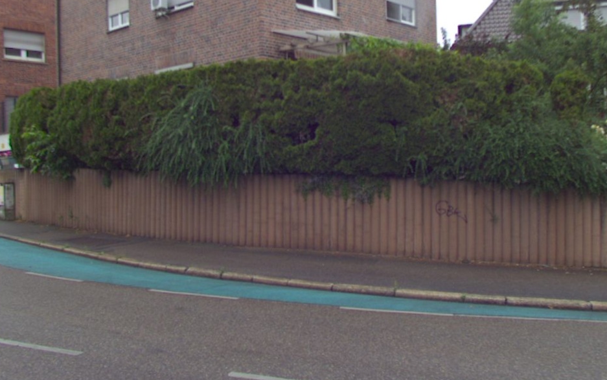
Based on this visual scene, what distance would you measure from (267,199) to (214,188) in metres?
1.24

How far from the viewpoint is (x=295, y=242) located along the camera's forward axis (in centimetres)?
1386

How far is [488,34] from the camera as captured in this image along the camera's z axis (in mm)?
27639

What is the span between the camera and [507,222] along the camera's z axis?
42.2 ft

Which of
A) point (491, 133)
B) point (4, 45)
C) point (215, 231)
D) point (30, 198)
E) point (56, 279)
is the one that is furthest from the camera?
point (4, 45)

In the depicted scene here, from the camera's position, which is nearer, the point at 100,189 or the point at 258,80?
the point at 258,80

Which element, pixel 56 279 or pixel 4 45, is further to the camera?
pixel 4 45

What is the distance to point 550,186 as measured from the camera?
1247cm

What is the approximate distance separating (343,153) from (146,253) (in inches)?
183

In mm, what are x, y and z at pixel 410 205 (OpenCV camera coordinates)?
(2189, 301, 13222)

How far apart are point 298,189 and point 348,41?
382 centimetres

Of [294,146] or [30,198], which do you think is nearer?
[294,146]

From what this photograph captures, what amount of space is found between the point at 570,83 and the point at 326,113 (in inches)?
188

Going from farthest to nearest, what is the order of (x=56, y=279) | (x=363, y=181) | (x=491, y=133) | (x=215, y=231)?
(x=215, y=231)
(x=363, y=181)
(x=491, y=133)
(x=56, y=279)

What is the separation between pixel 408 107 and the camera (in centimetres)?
1260

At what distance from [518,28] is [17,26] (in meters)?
20.7

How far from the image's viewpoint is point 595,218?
12801 millimetres

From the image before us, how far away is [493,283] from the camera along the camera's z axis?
10723mm

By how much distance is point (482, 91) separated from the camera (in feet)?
40.8

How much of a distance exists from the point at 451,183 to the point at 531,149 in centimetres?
166

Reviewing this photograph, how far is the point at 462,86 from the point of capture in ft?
41.1

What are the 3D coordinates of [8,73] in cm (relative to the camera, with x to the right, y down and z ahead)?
(-1264, -486, 2757)

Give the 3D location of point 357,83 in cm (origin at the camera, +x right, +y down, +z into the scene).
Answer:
(108, -206, 1275)
